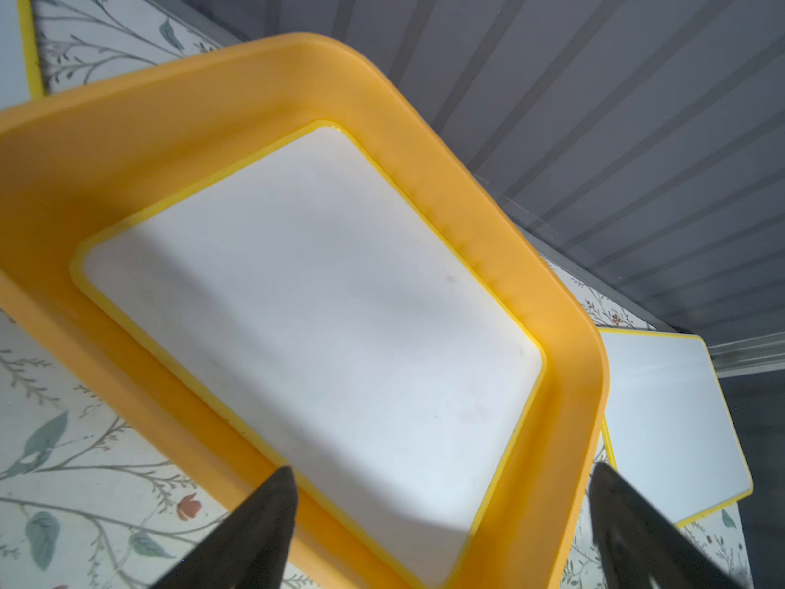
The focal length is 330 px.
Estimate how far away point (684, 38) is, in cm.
24.3
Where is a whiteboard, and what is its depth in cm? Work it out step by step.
Location: (292, 281)
Edge pixels: (198, 192), (499, 464)
Apparent span = sqrt((499 - 198)**2 + (464 - 192)**2) = 406 px
Physical span ~ 29.3 cm
Depth = focal length * physical span / apparent span = 330 * 29.3 / 406 = 23.8 cm
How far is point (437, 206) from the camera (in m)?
0.30
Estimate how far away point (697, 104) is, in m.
0.28
